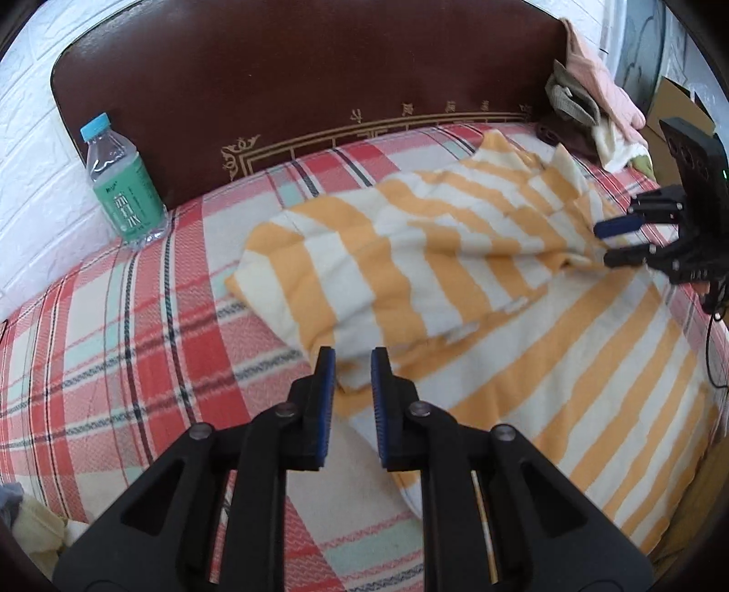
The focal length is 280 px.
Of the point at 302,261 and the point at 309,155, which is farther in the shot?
the point at 309,155

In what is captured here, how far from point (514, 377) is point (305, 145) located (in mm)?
313

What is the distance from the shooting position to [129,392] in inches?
5.98

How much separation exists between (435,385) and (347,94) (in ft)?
1.006

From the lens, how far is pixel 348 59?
232 mm

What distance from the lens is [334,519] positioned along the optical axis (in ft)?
0.380

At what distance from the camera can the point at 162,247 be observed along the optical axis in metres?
0.228

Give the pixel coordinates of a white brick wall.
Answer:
[28, 159]

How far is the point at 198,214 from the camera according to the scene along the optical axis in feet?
0.818

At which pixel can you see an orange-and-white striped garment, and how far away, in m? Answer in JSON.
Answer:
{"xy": [410, 273], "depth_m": 0.174}

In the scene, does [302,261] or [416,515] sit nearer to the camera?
[416,515]

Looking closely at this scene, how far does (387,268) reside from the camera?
6.80 inches

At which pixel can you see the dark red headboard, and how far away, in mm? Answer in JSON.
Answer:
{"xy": [318, 68], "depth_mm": 230}

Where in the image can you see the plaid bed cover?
(113, 356)

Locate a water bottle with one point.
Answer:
(123, 183)

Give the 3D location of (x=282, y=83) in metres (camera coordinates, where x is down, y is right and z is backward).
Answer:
(-0.213, -0.074, -0.229)

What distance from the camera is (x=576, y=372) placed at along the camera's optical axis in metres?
0.146

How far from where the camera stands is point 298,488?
12.7 cm

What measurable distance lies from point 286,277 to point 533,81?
1.732 feet

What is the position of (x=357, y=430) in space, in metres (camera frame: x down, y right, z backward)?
(0.076, 0.002, -0.137)

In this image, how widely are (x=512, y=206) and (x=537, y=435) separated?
20.8cm
